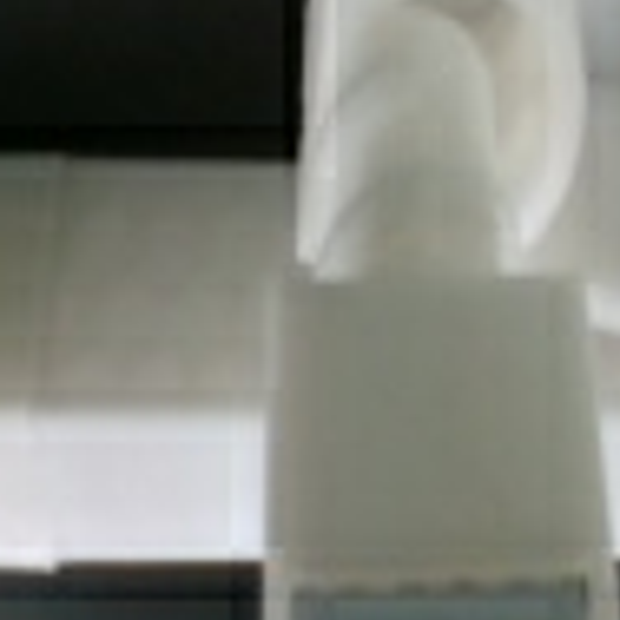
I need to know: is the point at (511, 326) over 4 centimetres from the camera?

Yes

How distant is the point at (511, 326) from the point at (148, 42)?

Roughly 8.9 centimetres in a straight line.

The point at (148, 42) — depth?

Roughly 16.4 centimetres from the viewpoint.

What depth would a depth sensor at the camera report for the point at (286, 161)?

Close to 17.2 centimetres.

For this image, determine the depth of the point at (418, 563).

I'd say 8.1 centimetres.

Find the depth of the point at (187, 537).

16.4 centimetres.

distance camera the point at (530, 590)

The depth is 8.0 centimetres.

